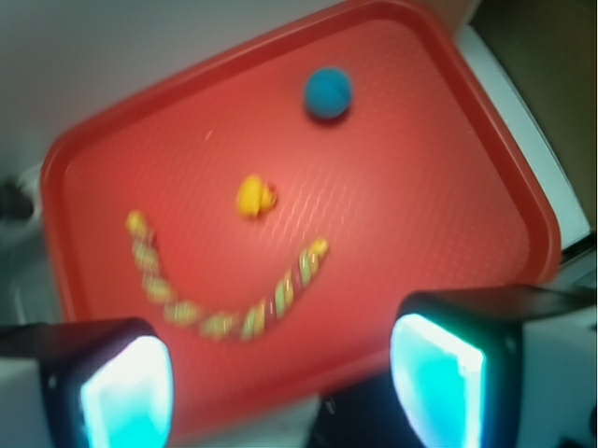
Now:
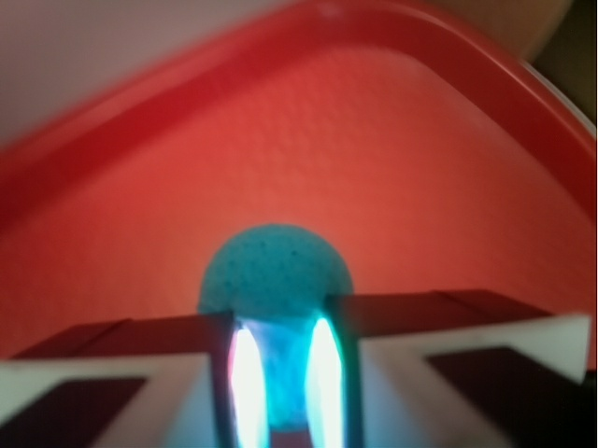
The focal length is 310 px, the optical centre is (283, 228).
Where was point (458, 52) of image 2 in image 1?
[427, 31]
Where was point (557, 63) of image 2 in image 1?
[493, 41]
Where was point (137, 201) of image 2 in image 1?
[291, 67]
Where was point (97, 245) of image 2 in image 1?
[277, 79]
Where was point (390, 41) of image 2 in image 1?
[403, 21]
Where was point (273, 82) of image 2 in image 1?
[349, 32]
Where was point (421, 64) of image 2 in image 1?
[414, 33]
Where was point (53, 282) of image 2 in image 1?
[261, 87]
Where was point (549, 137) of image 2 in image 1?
[452, 72]
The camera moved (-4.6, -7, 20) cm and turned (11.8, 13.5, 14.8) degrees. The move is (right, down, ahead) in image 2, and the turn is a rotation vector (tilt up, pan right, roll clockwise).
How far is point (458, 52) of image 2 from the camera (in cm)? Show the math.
In image 1: (427, 31)
Lens distortion: too large to triangulate
Depth ≈ 10.7 cm
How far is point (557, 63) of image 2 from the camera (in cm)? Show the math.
In image 1: (493, 41)
Lens distortion: too large to triangulate
Depth ≈ 12.5 cm
